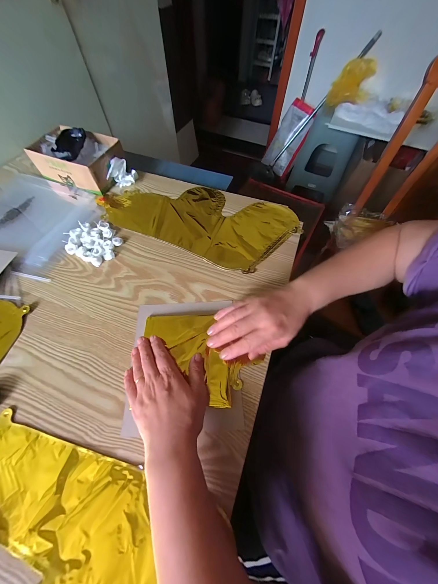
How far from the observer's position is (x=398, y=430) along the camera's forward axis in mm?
169

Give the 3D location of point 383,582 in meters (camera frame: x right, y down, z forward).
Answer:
(0.106, 0.187, 0.134)

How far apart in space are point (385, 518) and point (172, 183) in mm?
640

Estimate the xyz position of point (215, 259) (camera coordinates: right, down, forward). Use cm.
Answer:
(-0.8, -6.5, 41.7)

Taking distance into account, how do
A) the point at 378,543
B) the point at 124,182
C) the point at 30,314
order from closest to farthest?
the point at 378,543 → the point at 30,314 → the point at 124,182

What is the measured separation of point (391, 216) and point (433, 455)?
926mm

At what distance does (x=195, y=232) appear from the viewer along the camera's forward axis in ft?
1.465

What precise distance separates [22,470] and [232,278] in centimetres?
38.9

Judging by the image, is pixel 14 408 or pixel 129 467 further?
pixel 14 408

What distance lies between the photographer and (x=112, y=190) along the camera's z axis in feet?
1.754

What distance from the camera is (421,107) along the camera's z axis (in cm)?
61.7

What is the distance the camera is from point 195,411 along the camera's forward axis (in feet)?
0.792

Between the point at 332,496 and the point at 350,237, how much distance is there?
2.579 ft

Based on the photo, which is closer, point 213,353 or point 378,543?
point 378,543

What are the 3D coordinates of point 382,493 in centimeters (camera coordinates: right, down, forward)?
(12.0, 14.8, 15.4)

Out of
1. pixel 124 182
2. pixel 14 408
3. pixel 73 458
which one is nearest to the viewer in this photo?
pixel 73 458

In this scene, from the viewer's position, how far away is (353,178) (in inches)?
56.78

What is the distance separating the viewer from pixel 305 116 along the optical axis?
1680mm

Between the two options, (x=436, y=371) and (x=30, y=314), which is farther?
(x=30, y=314)

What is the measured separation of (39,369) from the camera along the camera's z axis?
317 mm

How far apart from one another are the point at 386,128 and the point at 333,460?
1.830 metres

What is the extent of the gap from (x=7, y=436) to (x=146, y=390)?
0.197 m

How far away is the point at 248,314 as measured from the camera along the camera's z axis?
0.288 metres
